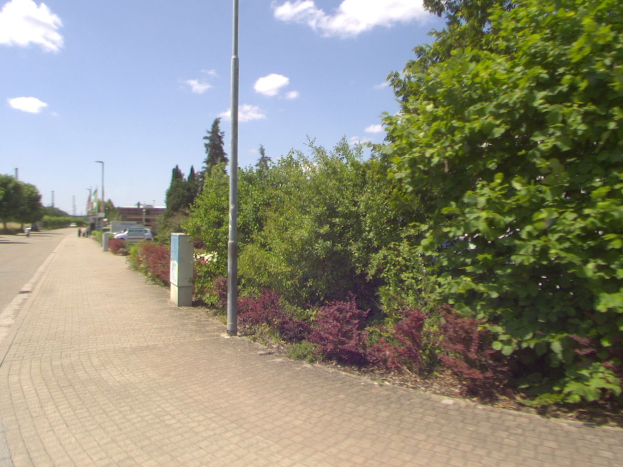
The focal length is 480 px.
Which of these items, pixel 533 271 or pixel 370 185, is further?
pixel 370 185

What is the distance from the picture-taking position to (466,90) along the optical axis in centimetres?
438

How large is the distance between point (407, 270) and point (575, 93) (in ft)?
8.61

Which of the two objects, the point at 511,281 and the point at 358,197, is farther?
the point at 358,197

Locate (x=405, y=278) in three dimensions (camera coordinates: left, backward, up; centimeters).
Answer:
(-107, -556, -50)

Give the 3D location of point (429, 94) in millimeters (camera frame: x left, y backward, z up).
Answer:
(-1071, -4390, 1218)

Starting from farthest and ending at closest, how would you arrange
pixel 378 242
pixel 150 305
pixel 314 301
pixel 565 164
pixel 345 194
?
pixel 150 305 > pixel 314 301 > pixel 345 194 > pixel 378 242 > pixel 565 164

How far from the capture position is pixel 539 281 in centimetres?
413

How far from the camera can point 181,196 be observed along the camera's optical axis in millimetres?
30219

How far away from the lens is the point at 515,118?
161 inches

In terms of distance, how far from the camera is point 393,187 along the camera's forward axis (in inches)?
225

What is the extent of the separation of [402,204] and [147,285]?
28.8 ft

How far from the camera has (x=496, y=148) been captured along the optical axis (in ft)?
15.1

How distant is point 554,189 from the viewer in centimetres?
406

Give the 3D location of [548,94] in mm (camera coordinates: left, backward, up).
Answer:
(-1861, -3827, 1053)

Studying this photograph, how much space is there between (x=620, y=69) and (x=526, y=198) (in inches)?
43.0

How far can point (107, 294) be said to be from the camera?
10.8m

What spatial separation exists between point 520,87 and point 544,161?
791 millimetres

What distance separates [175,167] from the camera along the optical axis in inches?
1223

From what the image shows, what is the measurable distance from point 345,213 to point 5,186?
80.4 meters

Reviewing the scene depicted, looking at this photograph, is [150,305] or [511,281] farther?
[150,305]

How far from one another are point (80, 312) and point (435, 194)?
6364mm

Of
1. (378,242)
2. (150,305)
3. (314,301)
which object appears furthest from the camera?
(150,305)
